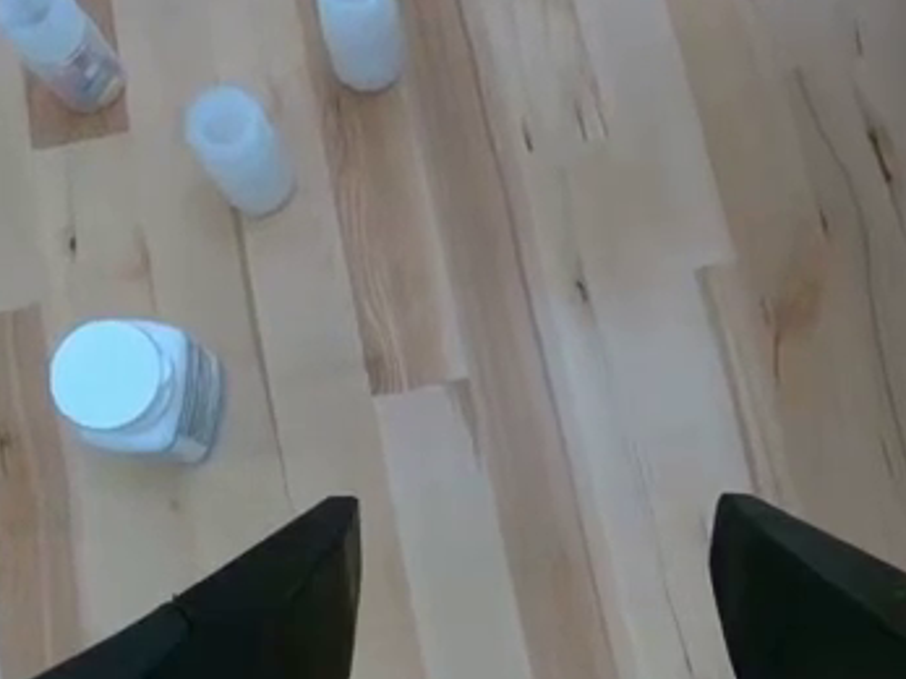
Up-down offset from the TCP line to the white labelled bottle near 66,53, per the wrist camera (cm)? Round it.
Up 6 cm

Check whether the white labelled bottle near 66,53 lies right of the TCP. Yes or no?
No

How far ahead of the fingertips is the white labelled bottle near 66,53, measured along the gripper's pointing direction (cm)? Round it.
About 28 cm

